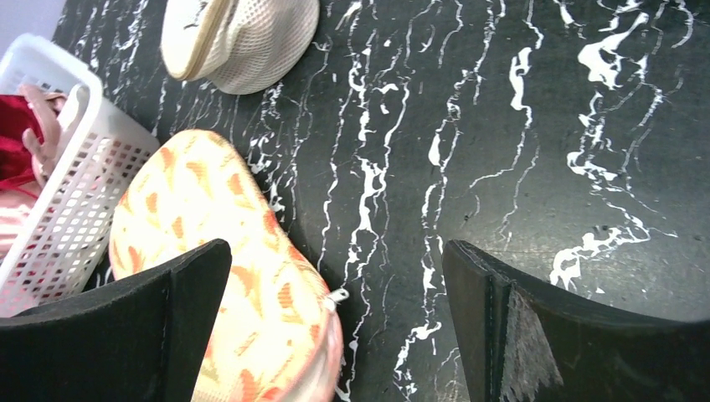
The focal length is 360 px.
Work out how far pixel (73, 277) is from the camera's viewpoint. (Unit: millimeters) around 417 mm
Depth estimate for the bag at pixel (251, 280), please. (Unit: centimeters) around 29.5 cm
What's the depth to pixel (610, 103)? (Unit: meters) around 0.244 m
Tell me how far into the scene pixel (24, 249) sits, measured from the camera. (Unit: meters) around 0.342 m
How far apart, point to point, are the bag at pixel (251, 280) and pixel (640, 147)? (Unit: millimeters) around 293 mm
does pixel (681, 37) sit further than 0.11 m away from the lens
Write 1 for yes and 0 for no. 1
